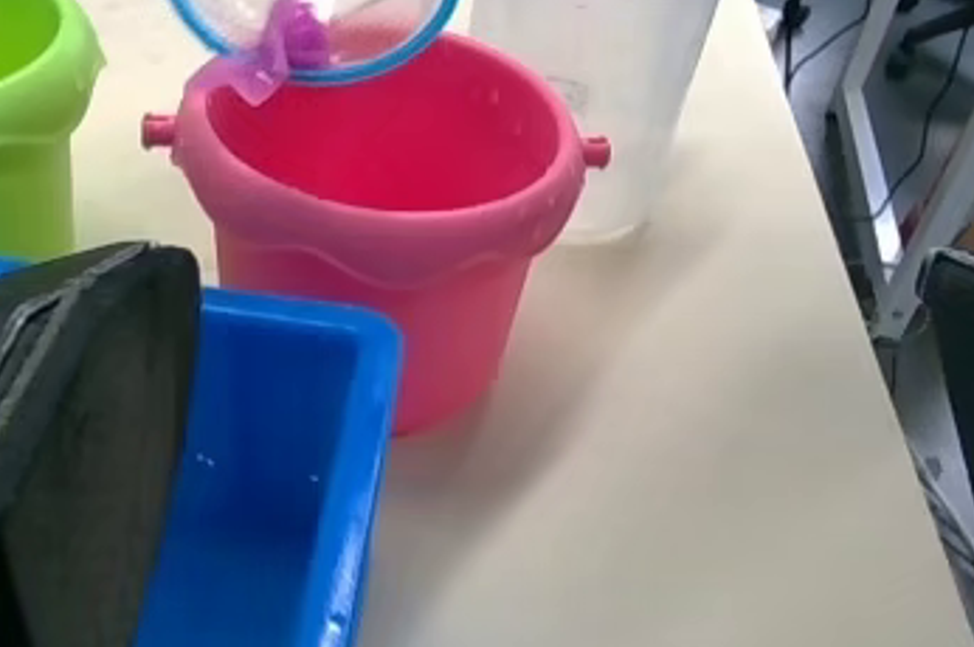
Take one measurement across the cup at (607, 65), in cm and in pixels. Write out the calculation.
Actual span ≈ 8.3 cm
Opposite edges: (471, 22), (686, 91)
Span in pixels = √((686 − 471)² + (91 − 22)²) = 226 px
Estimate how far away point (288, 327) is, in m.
0.25
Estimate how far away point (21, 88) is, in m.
0.28
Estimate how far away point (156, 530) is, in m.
0.09
